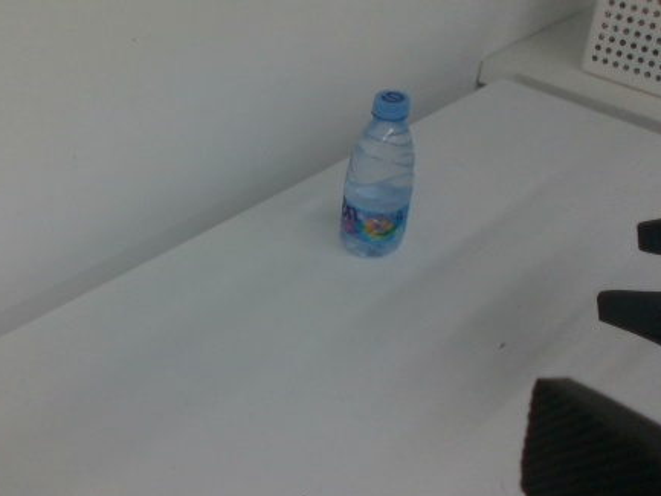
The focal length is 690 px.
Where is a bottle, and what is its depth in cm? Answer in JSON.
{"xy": [377, 176], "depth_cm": 65.0}
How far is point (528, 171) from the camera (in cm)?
80.8
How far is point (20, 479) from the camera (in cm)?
54.1
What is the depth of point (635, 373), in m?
0.585
